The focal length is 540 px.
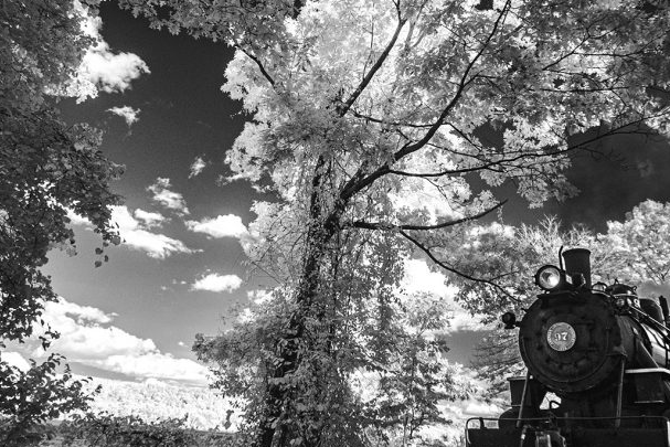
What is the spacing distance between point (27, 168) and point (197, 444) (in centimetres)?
494

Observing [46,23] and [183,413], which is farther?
[183,413]

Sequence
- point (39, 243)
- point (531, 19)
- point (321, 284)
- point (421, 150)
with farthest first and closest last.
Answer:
point (421, 150) → point (321, 284) → point (531, 19) → point (39, 243)

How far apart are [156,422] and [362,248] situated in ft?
15.3

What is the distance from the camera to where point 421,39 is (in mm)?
11148

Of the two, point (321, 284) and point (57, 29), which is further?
point (321, 284)

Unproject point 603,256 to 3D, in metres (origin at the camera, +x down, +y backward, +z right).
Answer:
(1.36, -21.60, 11.08)

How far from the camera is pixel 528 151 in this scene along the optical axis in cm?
938

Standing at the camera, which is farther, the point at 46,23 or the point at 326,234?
the point at 326,234

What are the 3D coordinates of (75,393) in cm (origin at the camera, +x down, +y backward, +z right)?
(213, -684, -323)

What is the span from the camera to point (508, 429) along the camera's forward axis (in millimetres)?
7674

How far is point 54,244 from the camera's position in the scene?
6.53 meters

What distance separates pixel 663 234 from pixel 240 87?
882 inches

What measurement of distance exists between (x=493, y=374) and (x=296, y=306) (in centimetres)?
1151

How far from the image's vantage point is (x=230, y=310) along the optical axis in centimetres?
1029

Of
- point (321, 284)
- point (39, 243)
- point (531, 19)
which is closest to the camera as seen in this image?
point (39, 243)

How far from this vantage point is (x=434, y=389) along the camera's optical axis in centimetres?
1005

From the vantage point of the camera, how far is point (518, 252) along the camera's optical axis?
1100 cm

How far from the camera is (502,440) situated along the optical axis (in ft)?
25.1

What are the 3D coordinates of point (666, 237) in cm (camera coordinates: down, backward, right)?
(68, -2493, 1586)

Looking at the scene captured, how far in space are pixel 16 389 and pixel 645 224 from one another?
27320mm

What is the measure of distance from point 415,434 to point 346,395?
8.86 ft

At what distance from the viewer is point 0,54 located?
6102 millimetres
